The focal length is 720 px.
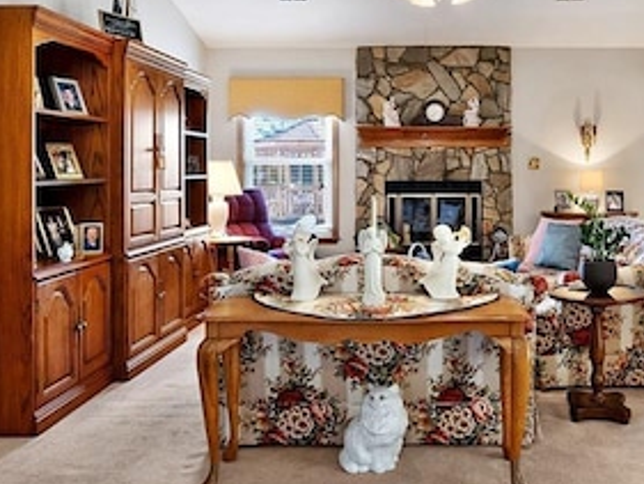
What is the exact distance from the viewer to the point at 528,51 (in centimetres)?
767

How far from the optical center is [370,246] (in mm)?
2887

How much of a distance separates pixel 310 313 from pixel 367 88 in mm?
5472

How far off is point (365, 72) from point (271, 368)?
16.9 feet

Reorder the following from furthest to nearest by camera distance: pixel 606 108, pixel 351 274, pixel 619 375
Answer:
1. pixel 606 108
2. pixel 619 375
3. pixel 351 274

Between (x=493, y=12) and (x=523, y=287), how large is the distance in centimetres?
452

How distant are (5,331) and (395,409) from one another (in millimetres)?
1917

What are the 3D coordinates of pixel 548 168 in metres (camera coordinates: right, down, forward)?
(2.56, -0.82, 7.72)

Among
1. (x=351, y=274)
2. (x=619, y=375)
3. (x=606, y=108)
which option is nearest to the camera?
(x=351, y=274)

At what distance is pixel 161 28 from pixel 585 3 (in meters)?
3.98

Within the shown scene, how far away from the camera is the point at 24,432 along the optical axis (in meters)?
3.69

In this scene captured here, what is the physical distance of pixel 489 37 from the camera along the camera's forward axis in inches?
292

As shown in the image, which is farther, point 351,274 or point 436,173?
point 436,173

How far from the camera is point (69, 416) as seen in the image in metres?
3.96

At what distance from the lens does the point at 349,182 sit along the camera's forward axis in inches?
315

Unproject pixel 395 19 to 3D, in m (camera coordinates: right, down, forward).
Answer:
(0.76, -2.25, 7.06)

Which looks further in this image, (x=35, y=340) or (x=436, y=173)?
(x=436, y=173)

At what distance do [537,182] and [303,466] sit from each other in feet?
18.0

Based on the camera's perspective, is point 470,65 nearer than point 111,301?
No

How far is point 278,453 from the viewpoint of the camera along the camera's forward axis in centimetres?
332

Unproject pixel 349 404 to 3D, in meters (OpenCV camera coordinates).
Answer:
(0.14, 0.73, 3.34)

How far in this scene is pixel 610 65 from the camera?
7.55 m

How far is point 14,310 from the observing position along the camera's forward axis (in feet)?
12.0
